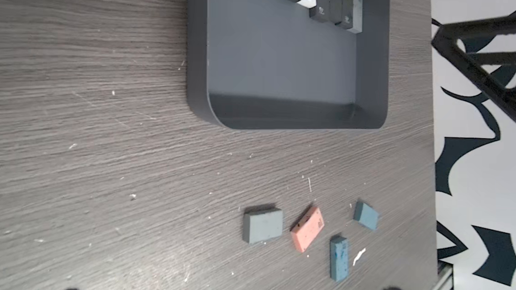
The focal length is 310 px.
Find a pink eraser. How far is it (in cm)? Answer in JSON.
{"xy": [308, 228], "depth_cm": 33.9}
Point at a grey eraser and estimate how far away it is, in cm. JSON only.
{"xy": [262, 224], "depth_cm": 29.4}
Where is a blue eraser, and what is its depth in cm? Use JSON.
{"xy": [338, 243], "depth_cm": 37.9}
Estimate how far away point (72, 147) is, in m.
0.199
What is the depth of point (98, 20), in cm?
20.6
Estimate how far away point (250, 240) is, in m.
0.286
